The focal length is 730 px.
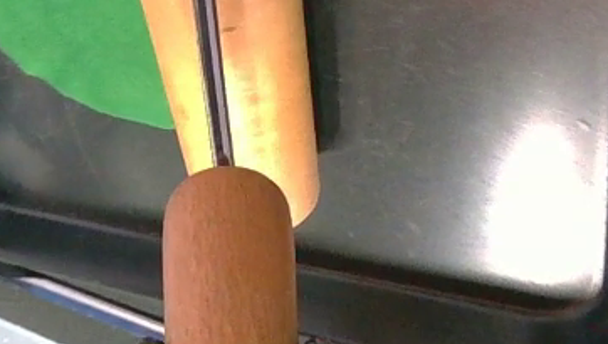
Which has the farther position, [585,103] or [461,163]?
[461,163]

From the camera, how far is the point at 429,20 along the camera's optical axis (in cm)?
19.3

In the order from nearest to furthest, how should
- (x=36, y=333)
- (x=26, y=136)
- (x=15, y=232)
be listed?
(x=26, y=136) < (x=15, y=232) < (x=36, y=333)

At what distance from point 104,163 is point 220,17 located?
0.502ft

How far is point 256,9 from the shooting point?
0.172 meters

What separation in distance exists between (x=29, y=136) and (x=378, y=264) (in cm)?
16.6

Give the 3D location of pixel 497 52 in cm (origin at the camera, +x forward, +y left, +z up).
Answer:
(19.0, -4.8, 2.9)

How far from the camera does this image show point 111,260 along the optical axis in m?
0.334

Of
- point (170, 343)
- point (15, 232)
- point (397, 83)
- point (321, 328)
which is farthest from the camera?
point (15, 232)

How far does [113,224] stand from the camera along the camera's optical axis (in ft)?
1.105

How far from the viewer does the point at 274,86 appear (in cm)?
18.7

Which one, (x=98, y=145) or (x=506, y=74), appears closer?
(x=506, y=74)

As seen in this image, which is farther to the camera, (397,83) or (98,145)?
(98,145)

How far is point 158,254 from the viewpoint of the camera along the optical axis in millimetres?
323

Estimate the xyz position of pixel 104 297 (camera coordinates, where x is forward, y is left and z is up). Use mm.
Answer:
(389, 111, -70)

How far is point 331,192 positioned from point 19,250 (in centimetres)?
19.3

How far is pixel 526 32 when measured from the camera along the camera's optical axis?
0.183m

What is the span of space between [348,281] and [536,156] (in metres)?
0.099

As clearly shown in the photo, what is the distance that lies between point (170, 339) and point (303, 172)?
0.299 ft

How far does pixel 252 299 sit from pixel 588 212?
120mm

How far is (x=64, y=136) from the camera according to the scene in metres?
0.306

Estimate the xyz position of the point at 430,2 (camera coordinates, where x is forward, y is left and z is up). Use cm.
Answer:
(18.9, -3.1, 4.1)

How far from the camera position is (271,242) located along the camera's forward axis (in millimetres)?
142
